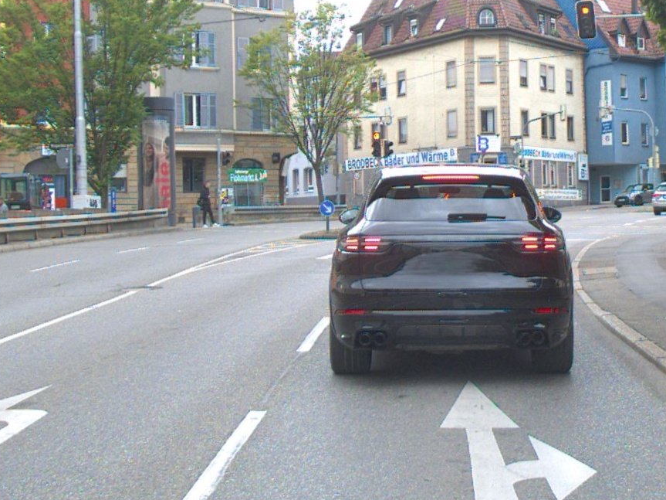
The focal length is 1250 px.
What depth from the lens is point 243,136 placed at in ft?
231

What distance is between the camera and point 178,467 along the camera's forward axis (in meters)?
6.97

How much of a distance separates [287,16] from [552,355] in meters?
63.6

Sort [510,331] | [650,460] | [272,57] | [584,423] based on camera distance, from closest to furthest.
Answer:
1. [650,460]
2. [584,423]
3. [510,331]
4. [272,57]

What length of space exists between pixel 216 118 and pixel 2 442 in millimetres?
61439

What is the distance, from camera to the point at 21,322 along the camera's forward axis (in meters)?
15.1

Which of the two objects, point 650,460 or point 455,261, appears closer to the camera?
point 650,460

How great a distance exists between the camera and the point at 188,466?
23.0 feet

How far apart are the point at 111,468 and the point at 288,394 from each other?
2440 millimetres

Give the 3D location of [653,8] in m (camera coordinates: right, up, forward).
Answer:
(3.80, 2.73, 14.45)

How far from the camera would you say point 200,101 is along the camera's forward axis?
7259 centimetres

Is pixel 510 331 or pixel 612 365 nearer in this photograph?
pixel 510 331

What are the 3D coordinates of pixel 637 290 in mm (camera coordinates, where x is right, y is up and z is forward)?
(4159, -534, 16786)

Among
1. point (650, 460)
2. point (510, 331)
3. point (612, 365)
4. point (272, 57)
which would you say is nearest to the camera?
point (650, 460)

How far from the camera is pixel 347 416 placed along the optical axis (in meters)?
8.51

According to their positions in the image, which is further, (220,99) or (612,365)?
(220,99)

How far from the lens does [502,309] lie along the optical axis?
912 centimetres

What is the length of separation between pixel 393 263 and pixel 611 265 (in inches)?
468

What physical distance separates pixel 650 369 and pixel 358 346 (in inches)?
96.0

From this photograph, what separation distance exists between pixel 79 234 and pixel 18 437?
31.0 m

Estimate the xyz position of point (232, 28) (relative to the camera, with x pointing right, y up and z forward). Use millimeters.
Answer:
(-5541, 11730, 69505)

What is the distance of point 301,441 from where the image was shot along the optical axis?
7.57m

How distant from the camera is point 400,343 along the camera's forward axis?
927 cm
